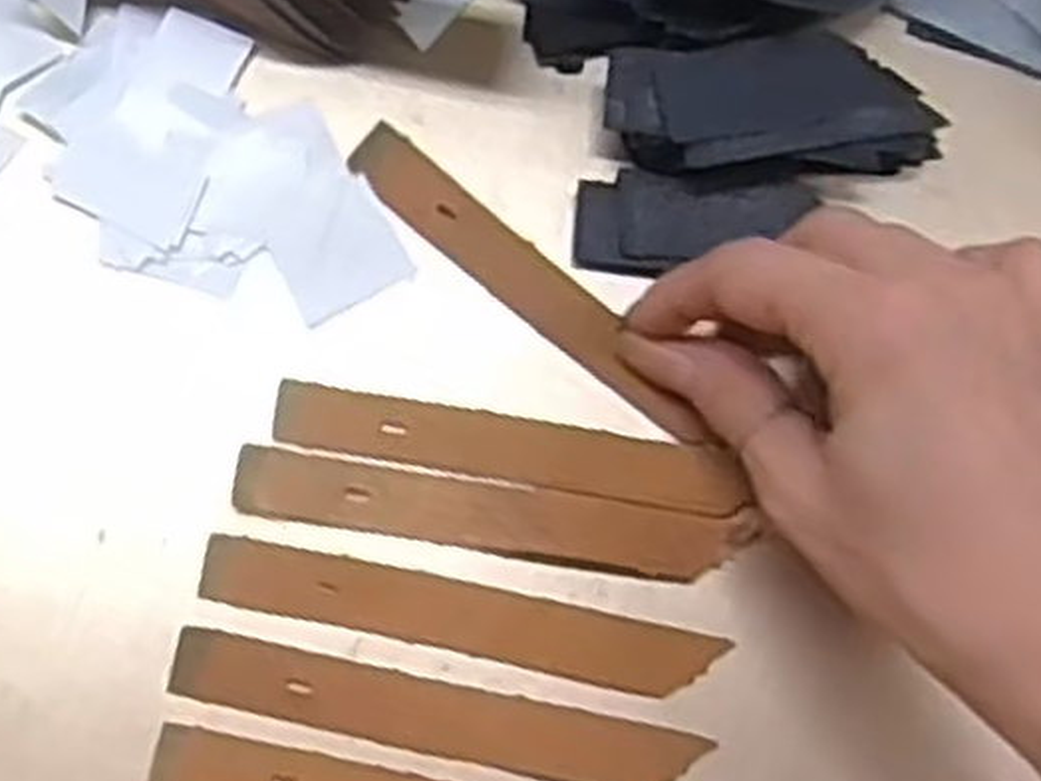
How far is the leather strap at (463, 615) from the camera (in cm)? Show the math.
Endpoints: (205, 562), (706, 671)
Actual size ≈ 12.4 cm
Apparent size = √((706 - 205)² + (671 - 562)²) = 513 px
Focal length ≈ 1390 px
Distance from the camera = focal length × actual size / apparent size = 1390 × 12.4 / 513 = 33.6 cm
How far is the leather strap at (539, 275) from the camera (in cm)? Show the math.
Endpoints: (360, 142), (711, 437)
Actual size ≈ 11.9 cm
Apparent size = √((711 - 360)² + (437 - 142)²) = 459 px
Distance from the camera = focal length × actual size / apparent size = 1390 × 11.9 / 459 = 36.0 cm
